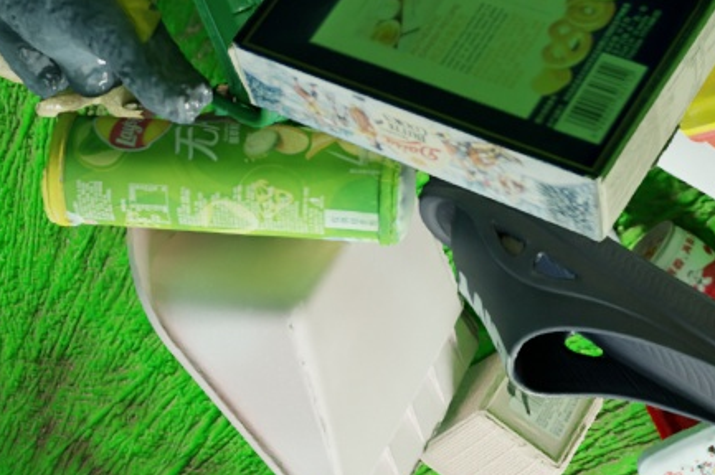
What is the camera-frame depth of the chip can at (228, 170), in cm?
91.9
